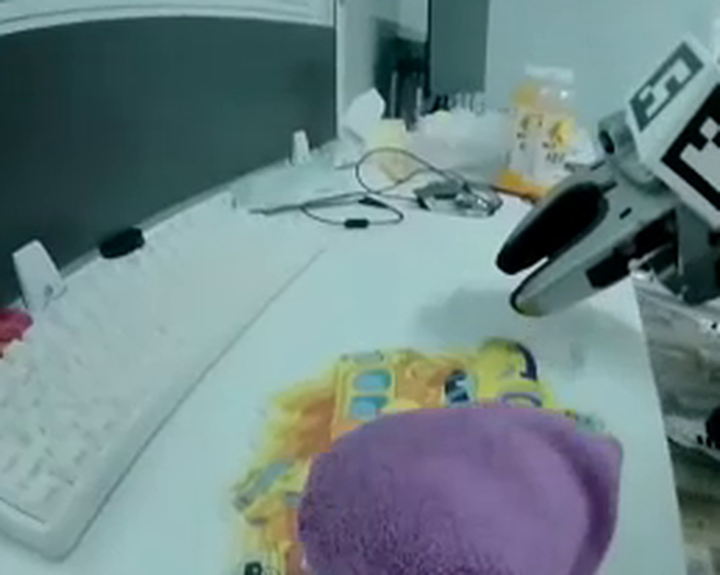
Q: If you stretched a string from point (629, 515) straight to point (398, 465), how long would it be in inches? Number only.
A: 6.2
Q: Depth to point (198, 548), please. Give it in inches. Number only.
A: 6.9
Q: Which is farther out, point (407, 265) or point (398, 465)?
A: point (407, 265)
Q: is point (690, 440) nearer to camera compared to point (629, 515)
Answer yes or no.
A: no
